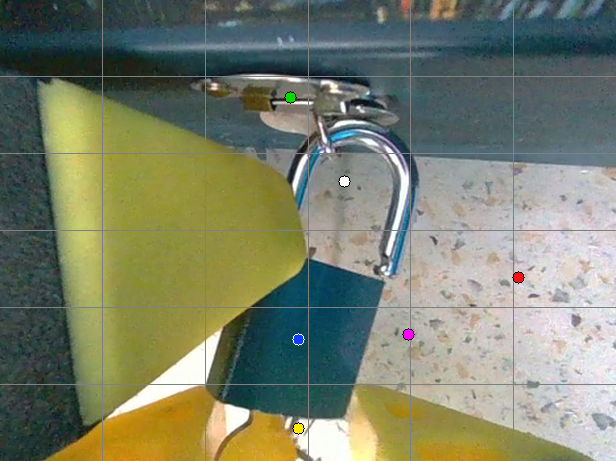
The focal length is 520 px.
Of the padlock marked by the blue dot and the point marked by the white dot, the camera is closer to the padlock marked by the blue dot.
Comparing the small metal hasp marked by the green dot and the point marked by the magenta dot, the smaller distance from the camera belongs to the small metal hasp marked by the green dot.
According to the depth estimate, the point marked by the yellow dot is 9.5 cm from the camera.
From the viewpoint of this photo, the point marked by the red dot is 11.6 cm away.
